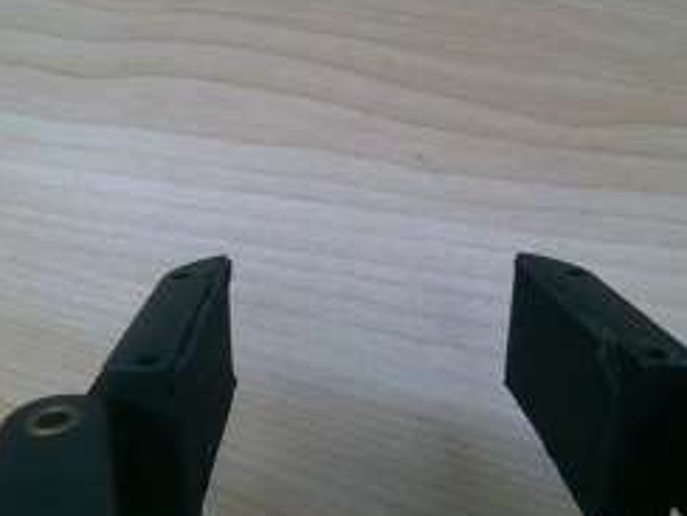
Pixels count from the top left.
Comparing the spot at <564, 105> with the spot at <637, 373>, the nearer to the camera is the spot at <637, 373>.
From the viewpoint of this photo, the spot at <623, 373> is 0.07 m away.
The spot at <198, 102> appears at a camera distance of 0.16 m.
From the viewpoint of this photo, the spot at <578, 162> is 0.16 m away.
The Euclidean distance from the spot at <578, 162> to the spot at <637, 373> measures 0.10 m.
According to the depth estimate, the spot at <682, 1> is 0.18 m from the camera.
